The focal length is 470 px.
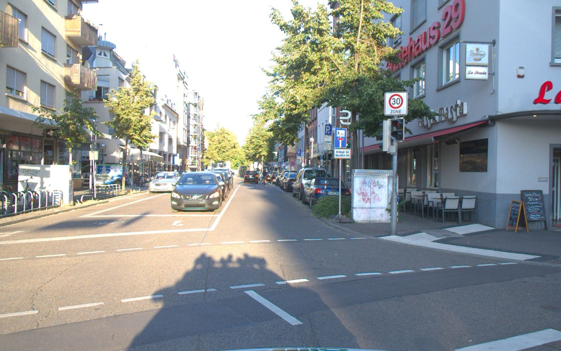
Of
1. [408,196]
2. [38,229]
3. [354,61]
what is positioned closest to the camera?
[38,229]

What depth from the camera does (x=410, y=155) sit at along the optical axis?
22.6m

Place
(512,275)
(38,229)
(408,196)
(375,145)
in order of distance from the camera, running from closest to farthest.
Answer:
(512,275) < (38,229) < (408,196) < (375,145)

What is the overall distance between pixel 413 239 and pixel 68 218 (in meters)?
11.0

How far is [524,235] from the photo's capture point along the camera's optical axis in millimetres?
11989

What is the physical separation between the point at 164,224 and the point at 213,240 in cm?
354

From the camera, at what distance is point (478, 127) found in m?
15.4

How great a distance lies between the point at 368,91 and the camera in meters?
14.8

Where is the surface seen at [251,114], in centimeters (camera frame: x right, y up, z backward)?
(-235, 386, -3266)

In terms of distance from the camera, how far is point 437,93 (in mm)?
18778

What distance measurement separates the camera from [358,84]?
1803 centimetres

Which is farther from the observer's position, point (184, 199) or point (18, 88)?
point (18, 88)

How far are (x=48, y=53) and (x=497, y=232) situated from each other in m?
27.5

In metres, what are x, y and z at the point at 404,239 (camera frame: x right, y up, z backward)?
(2.93, -1.54, -11.53)

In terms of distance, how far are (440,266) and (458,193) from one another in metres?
7.50

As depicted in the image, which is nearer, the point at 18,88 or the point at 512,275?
the point at 512,275

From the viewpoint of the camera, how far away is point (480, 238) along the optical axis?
11344 mm

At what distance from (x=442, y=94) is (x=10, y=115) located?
1842 cm

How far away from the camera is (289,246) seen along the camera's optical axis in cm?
978

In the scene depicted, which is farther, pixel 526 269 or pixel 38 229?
pixel 38 229

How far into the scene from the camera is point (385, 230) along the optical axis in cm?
1287

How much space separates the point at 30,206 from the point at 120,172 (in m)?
22.2

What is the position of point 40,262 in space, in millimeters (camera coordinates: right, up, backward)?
(-4114, -1438, -7932)
